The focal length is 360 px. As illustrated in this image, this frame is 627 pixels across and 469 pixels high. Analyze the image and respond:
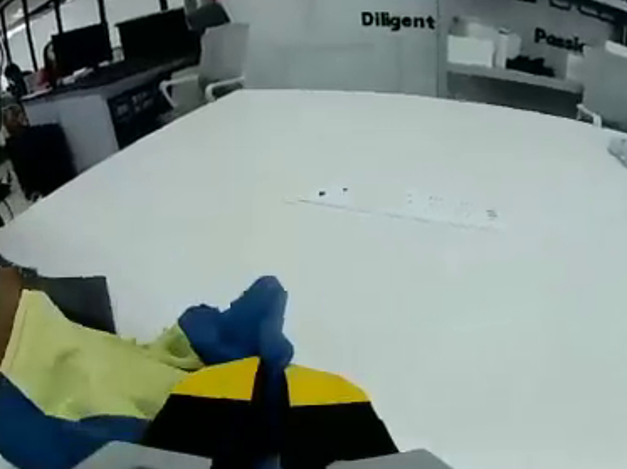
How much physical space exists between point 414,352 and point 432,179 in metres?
0.30

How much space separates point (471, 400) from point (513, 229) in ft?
0.80

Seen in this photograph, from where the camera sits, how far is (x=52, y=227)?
0.42m

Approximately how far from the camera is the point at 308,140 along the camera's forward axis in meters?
0.64

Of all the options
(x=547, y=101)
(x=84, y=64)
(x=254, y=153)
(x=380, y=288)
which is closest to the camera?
(x=380, y=288)

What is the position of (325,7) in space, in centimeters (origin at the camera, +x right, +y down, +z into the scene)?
(13.6, -163.3, 220.0)

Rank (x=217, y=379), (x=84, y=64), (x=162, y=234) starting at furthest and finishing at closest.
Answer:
(x=84, y=64) → (x=162, y=234) → (x=217, y=379)

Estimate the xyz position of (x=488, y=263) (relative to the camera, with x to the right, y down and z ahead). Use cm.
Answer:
(18.8, 3.4, 34.7)

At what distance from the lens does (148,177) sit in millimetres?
549

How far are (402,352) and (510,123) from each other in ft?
2.28

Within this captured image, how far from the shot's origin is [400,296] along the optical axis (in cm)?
31.9

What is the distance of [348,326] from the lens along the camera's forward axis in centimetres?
29.3

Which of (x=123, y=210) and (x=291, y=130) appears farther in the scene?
(x=291, y=130)

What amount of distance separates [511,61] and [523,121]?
1322mm

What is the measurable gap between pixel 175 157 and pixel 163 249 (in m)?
0.29

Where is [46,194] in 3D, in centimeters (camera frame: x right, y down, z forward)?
(-196.5, -26.1, 207.3)

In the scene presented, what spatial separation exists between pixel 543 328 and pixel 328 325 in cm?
20.1

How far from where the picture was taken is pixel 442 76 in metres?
1.74

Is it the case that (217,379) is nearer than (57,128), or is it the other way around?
(217,379)

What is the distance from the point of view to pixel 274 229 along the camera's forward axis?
0.41m

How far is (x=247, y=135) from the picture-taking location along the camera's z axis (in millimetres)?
684

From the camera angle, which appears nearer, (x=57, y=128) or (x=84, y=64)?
(x=57, y=128)

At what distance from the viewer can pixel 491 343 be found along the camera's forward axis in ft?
0.87
